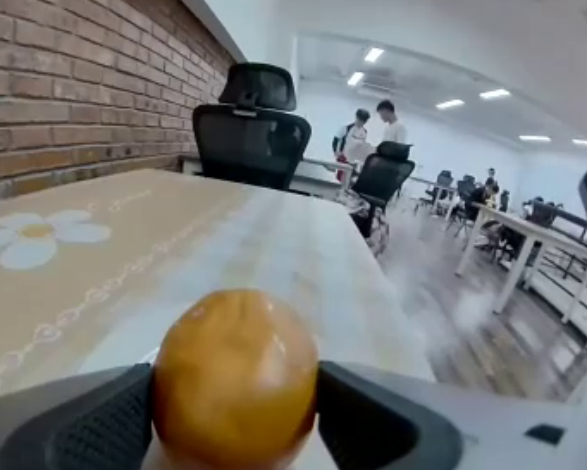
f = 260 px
Input: What is the distance between the camera and the surface at [364, 23], in centimetres?
Output: 231
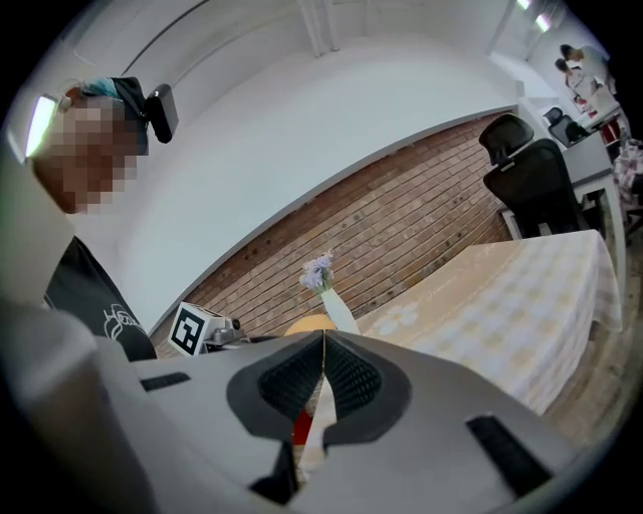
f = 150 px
Input: What is the distance between the camera and the surface at [324, 249], in centimetres?
Output: 88
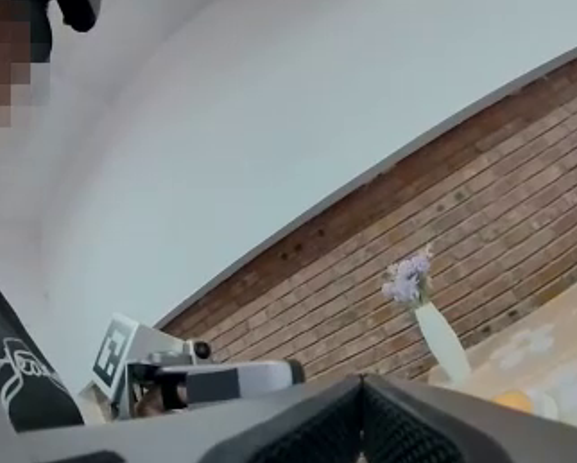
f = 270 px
Input: What is the distance between the camera and the surface at [235, 248], in centimetres?
Output: 115
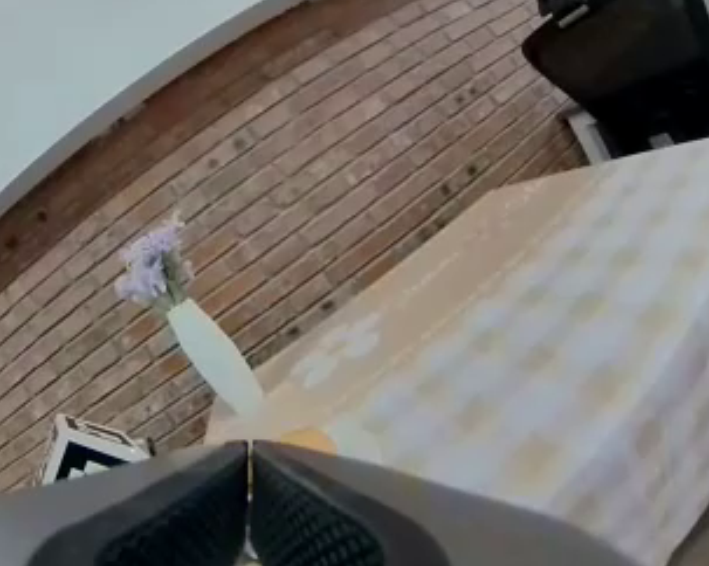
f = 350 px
Input: What is the distance between the camera and the surface at [45, 265], in centimetres?
Output: 68
